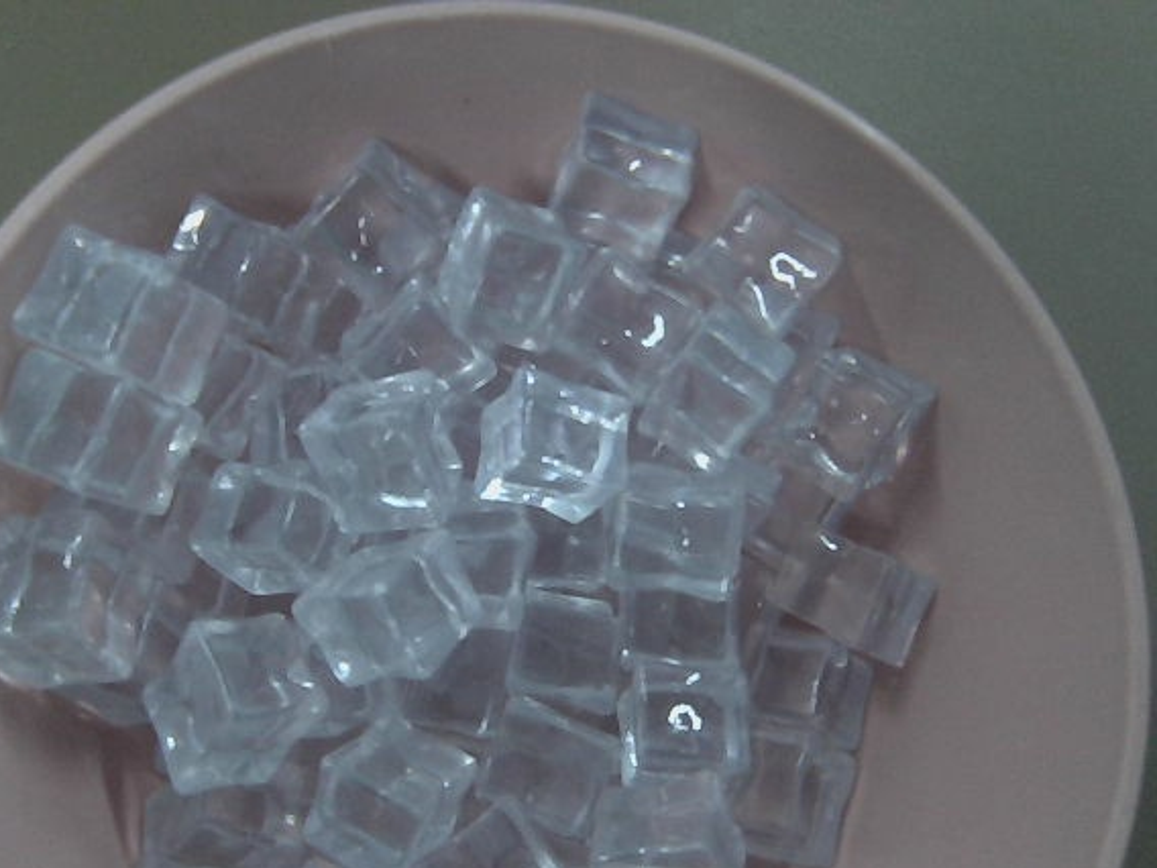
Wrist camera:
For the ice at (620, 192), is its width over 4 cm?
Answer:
No
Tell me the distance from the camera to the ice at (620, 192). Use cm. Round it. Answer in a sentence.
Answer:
It's 19 cm away.
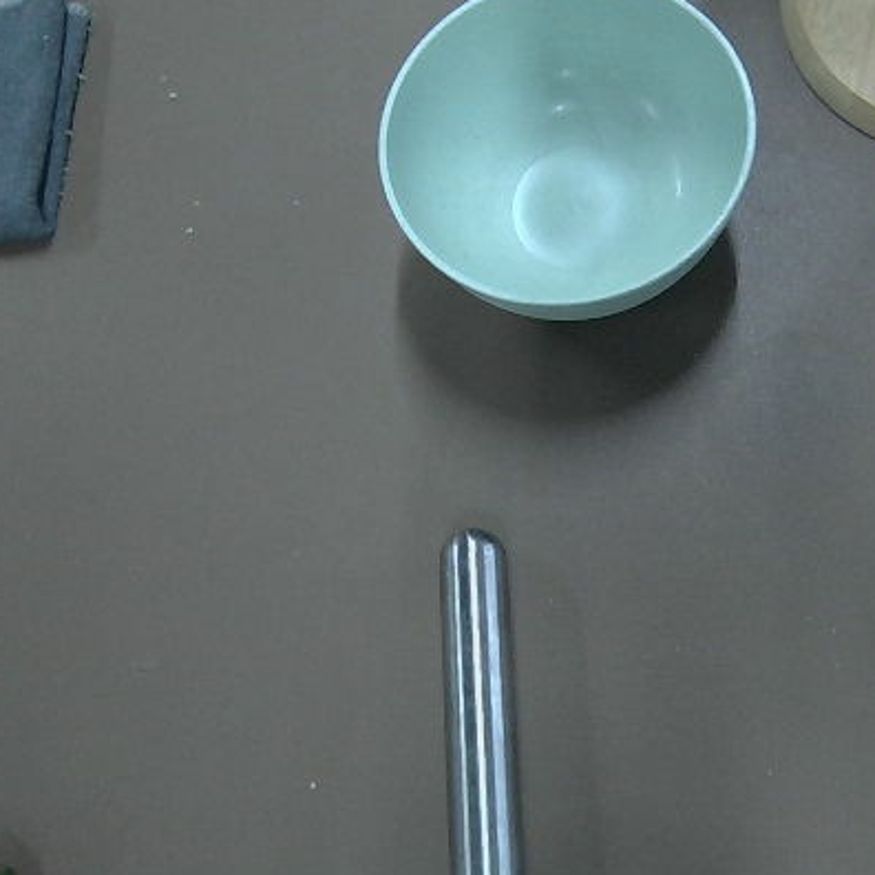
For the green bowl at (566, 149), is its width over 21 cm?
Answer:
No
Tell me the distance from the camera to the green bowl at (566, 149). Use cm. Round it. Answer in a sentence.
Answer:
It's 41 cm away.
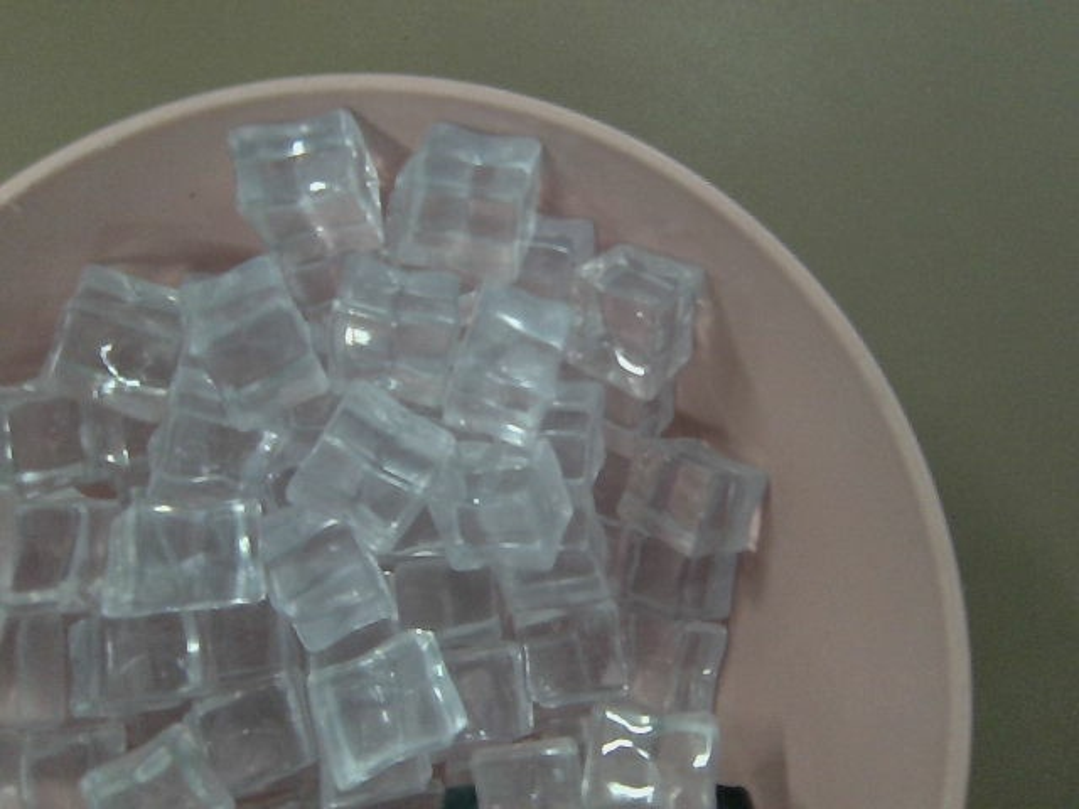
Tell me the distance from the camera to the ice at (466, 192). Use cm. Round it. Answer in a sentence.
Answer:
It's 16 cm away.
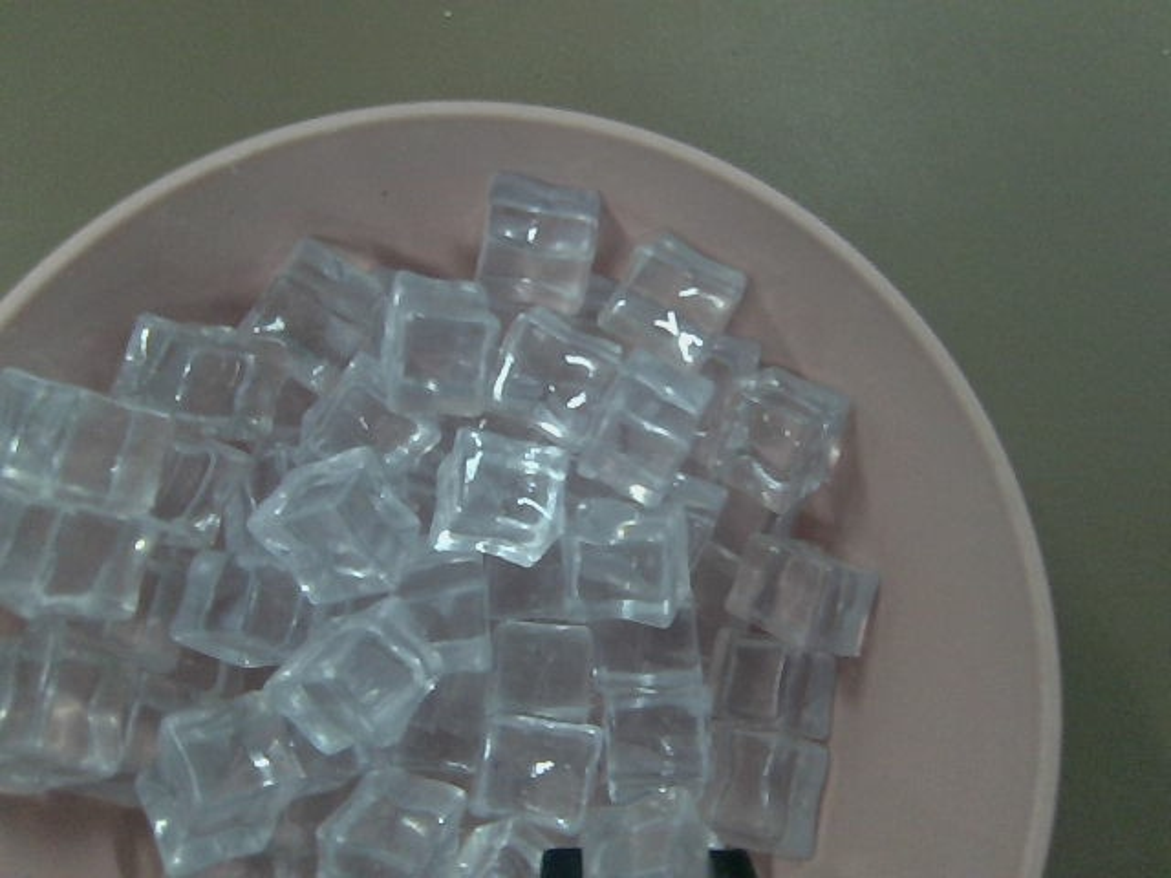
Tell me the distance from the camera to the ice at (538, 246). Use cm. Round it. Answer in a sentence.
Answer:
It's 18 cm away.
